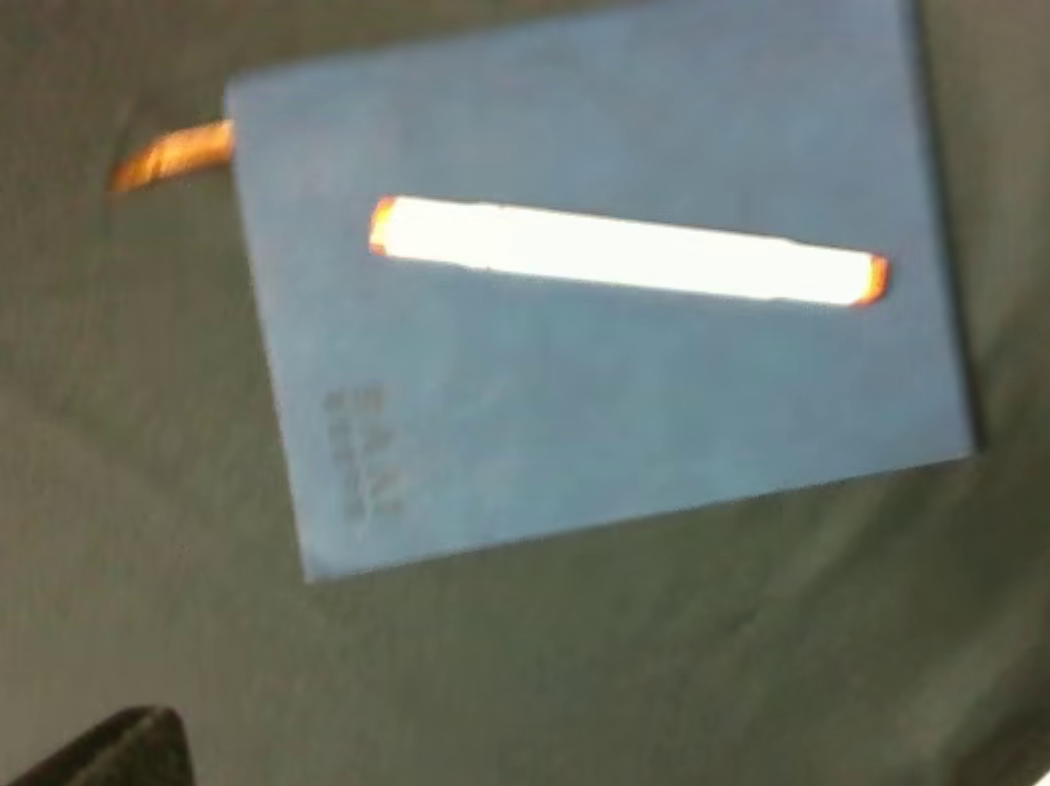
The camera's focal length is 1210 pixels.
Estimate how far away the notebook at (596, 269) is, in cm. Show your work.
True size ≈ 21.4 cm
Edge pixels: (261, 328), (939, 209)
Size in pixels = √((939 - 261)² + (328 - 209)²) = 688 px
Distance = focal length × true size / size in pixels = 1210 × 21.4 / 688 = 37.6 cm
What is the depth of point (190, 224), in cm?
39.3
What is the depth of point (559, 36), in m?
0.37
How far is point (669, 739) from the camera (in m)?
0.40
